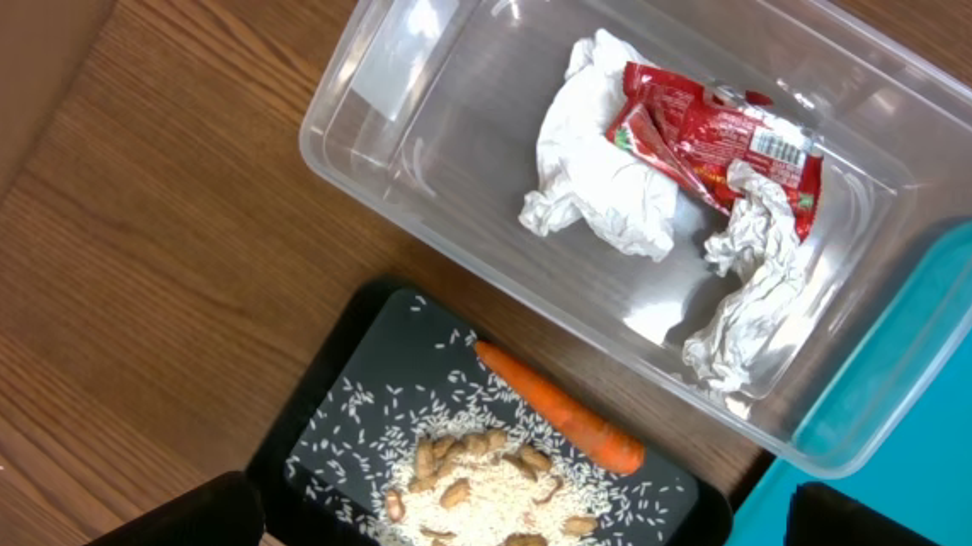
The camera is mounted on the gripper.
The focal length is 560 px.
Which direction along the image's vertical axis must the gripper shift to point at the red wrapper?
up
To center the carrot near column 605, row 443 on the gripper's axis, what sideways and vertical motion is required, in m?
0.049 m right, 0.155 m down
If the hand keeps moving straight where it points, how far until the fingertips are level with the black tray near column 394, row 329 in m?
approx. 0.258 m
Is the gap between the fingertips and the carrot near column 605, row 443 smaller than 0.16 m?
nope
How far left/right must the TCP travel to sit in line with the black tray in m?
0.089 m left
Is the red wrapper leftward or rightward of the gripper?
right
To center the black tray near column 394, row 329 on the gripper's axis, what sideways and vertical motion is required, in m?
0.089 m left, 0.105 m down
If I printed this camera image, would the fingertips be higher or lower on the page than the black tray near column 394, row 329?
lower
